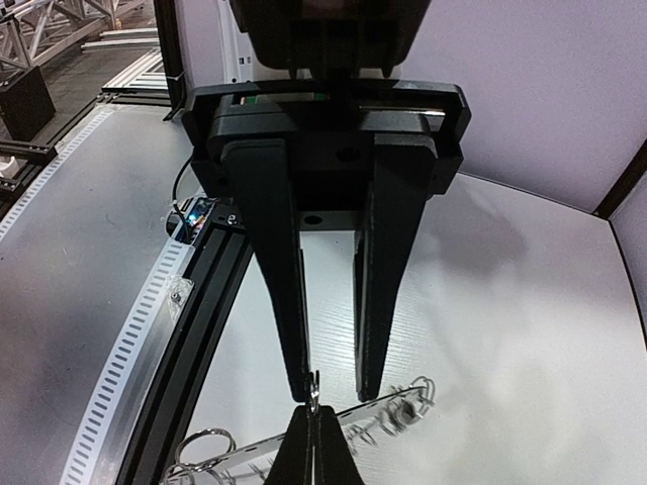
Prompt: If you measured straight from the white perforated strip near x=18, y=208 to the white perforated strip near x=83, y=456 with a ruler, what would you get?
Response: 47.6 cm

